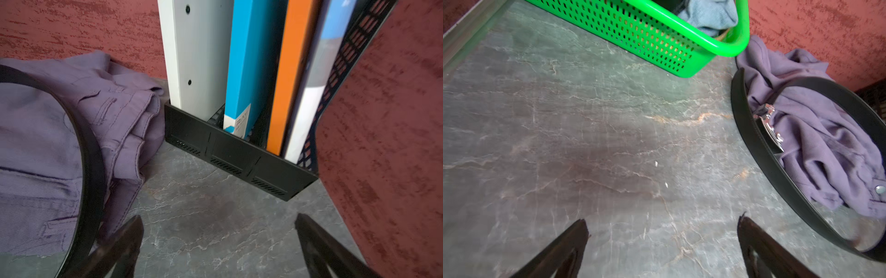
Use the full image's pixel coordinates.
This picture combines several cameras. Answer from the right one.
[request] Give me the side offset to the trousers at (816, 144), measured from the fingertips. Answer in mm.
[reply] right 258
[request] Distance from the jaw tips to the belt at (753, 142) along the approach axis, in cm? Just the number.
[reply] 17.5
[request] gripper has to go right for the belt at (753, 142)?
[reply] Yes
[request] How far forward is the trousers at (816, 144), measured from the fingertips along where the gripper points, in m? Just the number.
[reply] 0.164
